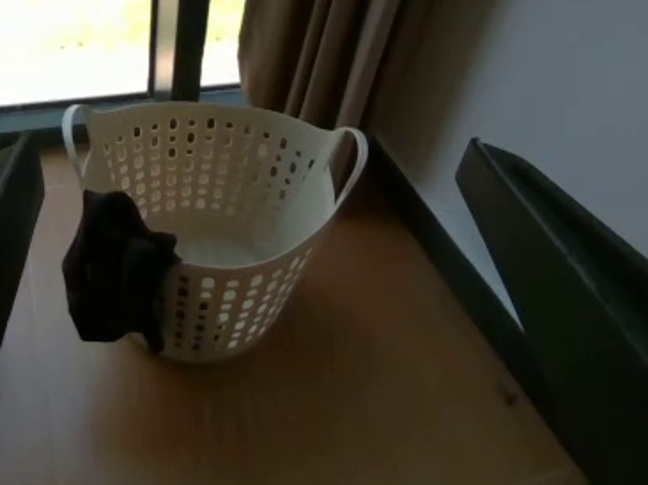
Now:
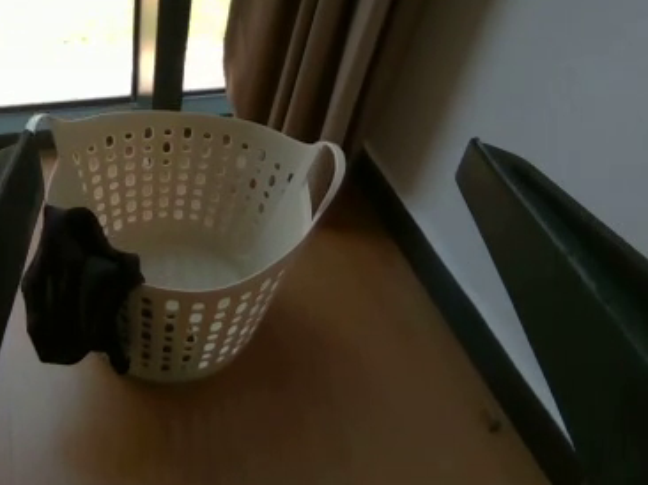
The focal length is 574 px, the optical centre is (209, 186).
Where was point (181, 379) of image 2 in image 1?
[211, 359]
